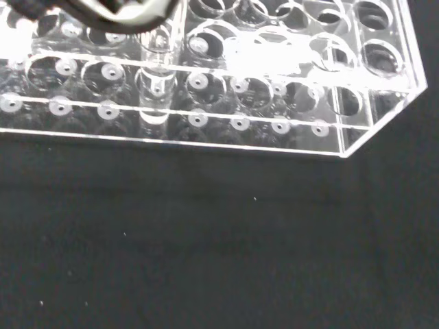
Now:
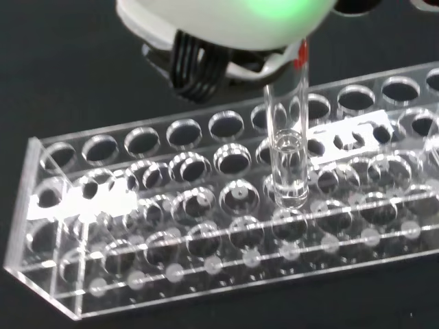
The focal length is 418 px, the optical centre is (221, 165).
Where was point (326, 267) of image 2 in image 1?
[189, 140]
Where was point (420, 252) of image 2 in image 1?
[282, 148]
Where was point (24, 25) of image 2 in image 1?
out of view
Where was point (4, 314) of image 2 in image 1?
out of view
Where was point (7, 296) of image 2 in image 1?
out of view
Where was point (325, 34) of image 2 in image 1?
out of view
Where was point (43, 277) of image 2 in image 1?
out of view
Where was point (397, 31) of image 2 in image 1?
out of view
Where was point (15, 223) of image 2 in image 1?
out of view
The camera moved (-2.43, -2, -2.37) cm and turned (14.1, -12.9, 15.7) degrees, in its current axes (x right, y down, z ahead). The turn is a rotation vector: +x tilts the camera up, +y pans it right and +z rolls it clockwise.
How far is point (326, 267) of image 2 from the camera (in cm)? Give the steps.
Same point in image 1: (189, 140)
Lens distortion: small
Without the rotation = (189, 140) rotated by (-14.1, 12.9, -15.7) degrees = (292, 240)
Parallax in x = 292 − 326 = -34 px
Pixels from centre = 292 − 221 = 71 px
Depth = (focal length × move right − pixels from centre × move ahead) / parallax = (418 × (-2.43) − 71 × (-2.37)) / (-34) = (-1015.74 − (-168.27)) / (-34) = -847.47 / (-34) = 24.9 cm
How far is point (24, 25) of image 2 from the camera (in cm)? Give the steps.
Same point in image 1: out of view, so can't triangulate
Estimated depth ≈ 46.0 cm
